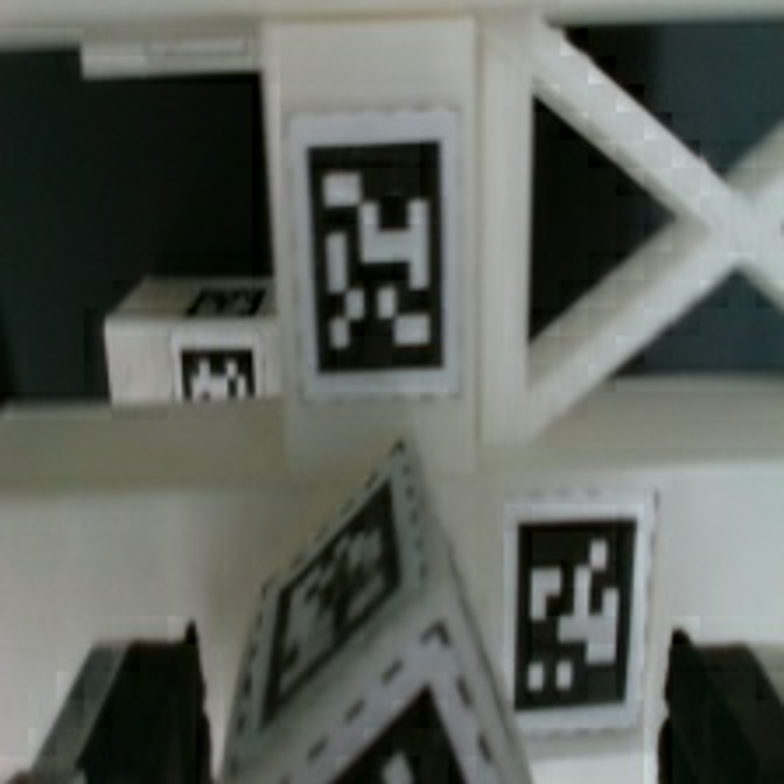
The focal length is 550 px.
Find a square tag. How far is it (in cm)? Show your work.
Position in the image: (376, 197)
Edges: (299, 255), (456, 255)
Size in pixels = 456 - 299 = 157 px
Physical size: about 2.4 cm
Depth = focal length * physical size / size in pixels = 550 * 2.4 / 157 = 8.4 cm
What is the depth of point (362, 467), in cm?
8.9
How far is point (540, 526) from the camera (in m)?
0.09
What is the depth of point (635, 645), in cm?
9.6
